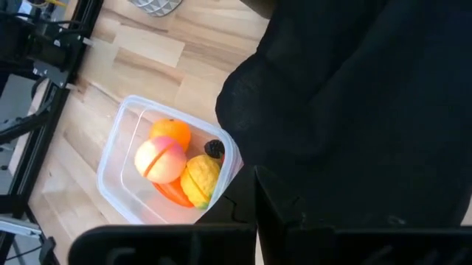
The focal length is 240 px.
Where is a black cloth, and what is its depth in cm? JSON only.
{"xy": [344, 106], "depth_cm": 19.7}
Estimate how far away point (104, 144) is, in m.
0.445
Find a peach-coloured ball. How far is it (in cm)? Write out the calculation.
Position in the image: (159, 158)
Edge pixels: (143, 142), (178, 177)
Apparent size = sqrt((178 - 143)^2 + (177 - 142)^2) = 49 px
Actual size ≈ 5.2 cm
Depth = focal length * actual size / apparent size = 240 * 5.2 / 49 = 25.5 cm
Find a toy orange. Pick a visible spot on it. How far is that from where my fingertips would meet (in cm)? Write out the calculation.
Where the fingertips would meet: at (257, 175), depth ≈ 10.9 cm
Toy orange: at (172, 128), depth ≈ 29.8 cm
Ahead = object depth - fingertip depth = 29.8 - 10.9 = 18.9 cm
Right of the fingertips ≈ -8.8 cm
Down from the fingertips ≈ -2.6 cm
Total distance = sqrt(ahead^2 + right^2 + down^2) = sqrt(18.9^2 + (-8.8)^2 + (-2.6)^2) = 21.0 cm
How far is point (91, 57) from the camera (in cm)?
52.8
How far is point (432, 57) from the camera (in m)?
0.195
